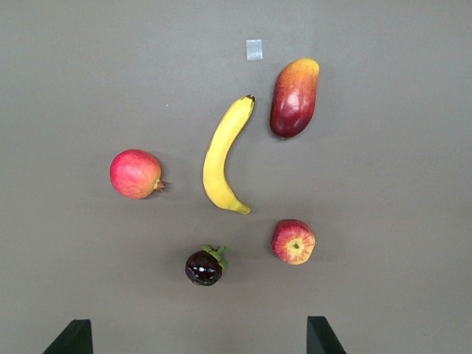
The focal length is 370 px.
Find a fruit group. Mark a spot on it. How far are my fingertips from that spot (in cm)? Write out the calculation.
Where the fingertips would meet: pixel (201, 326), depth ~ 16.4 cm
Fruit group: pixel (293, 97), depth ~ 52.6 cm
Ahead = object depth - fingertip depth = 52.6 - 16.4 = 36.2 cm
Right of the fingertips ~ 11.0 cm
Down from the fingertips ~ -19.4 cm
Total distance = sqrt(ahead**2 + right**2 + down**2) = sqrt(36.2**2 + 11.0**2 + (-19.4)**2) = 42.5 cm
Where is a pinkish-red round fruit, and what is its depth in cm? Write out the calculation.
Position in the image: (134, 170)
Edges: (111, 180), (160, 167)
Size in the image = sqrt((160 - 111)**2 + (180 - 167)**2) = 51 px
Actual size ~ 7.6 cm
Depth = focal length * actual size / size in the image = 370 * 7.6 / 51 = 55.1 cm
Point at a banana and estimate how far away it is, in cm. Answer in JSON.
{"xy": [218, 189], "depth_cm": 57.8}
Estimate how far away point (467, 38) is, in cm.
55.3
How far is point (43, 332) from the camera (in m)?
0.68
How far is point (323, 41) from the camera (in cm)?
56.0
